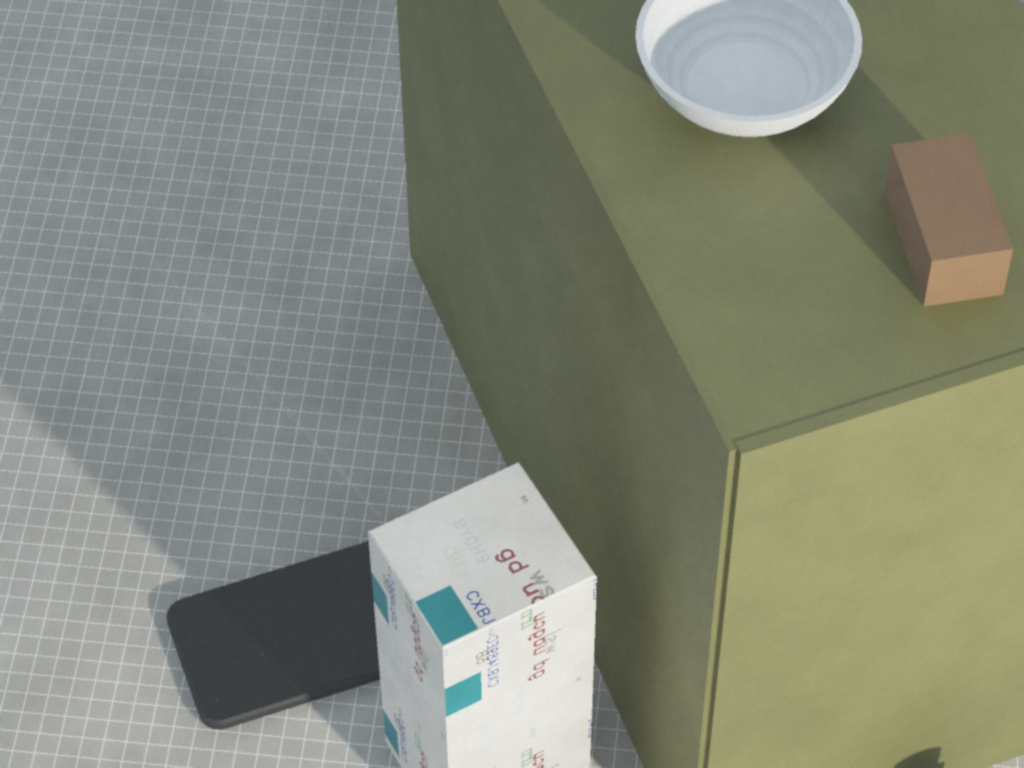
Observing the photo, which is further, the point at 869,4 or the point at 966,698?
the point at 966,698

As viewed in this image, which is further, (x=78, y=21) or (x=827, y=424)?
(x=78, y=21)

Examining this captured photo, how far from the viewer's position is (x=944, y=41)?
3.906 feet

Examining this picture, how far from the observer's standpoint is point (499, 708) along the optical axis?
1.263 m

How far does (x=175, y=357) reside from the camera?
1525mm

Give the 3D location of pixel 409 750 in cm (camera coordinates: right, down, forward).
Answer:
(-4.9, 17.4, 134.2)

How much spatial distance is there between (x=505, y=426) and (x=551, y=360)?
0.150 m

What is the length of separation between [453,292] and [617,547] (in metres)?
0.239

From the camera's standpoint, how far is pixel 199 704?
1389mm

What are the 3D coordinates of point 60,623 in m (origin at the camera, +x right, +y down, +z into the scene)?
(-0.228, 0.121, 1.426)

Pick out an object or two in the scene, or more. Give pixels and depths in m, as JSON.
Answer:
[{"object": "box", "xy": [484, 631], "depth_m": 1.204}, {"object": "bowl", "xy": [749, 59], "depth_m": 1.180}]

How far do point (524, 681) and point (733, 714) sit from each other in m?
0.095

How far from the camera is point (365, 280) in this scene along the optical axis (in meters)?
1.555

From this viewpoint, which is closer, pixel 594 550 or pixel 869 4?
pixel 869 4

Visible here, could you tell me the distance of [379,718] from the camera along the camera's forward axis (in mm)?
1393

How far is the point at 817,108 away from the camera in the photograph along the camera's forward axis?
1.128m

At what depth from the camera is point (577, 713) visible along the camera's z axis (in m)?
1.307

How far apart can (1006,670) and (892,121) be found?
283 millimetres
